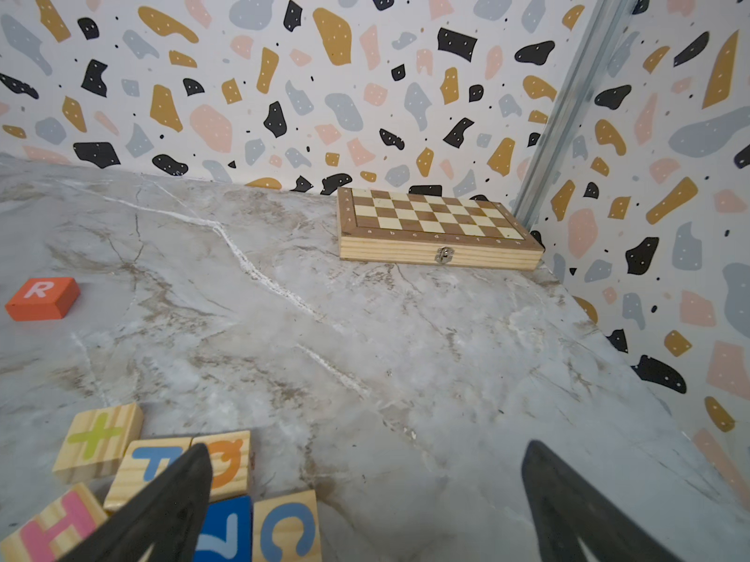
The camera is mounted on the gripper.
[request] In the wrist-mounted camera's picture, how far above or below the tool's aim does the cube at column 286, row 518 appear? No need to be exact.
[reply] down 74 millimeters
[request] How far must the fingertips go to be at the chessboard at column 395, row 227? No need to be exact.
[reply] 282 millimeters
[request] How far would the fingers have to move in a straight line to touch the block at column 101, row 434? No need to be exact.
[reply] 159 millimeters
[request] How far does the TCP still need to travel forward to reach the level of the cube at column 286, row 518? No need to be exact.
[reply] 23 millimeters
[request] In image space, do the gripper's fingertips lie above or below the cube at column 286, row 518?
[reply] above
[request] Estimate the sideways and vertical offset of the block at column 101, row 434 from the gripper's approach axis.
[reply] left 141 millimeters, down 54 millimeters
